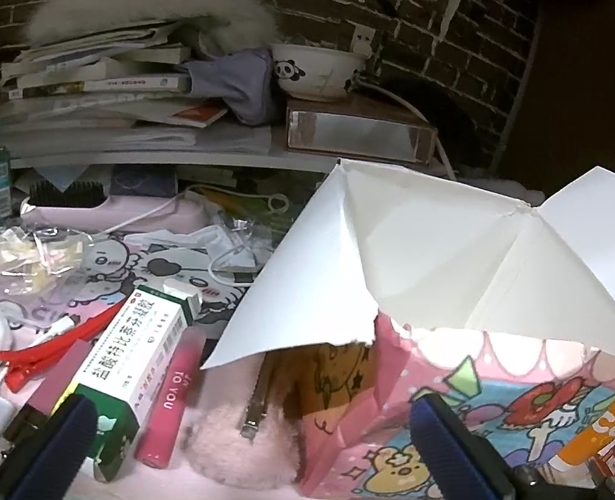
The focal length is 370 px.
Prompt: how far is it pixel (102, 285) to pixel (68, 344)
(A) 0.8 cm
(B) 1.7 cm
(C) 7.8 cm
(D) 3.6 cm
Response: C

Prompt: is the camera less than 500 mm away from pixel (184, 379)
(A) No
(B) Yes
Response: B

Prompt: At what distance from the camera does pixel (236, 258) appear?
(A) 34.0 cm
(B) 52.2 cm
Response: A

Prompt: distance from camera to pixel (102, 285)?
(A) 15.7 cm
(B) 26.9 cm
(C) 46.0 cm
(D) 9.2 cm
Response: B

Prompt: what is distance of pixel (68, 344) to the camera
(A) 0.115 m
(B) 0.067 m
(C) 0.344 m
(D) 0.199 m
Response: D

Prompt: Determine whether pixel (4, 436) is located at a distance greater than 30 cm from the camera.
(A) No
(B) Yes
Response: A

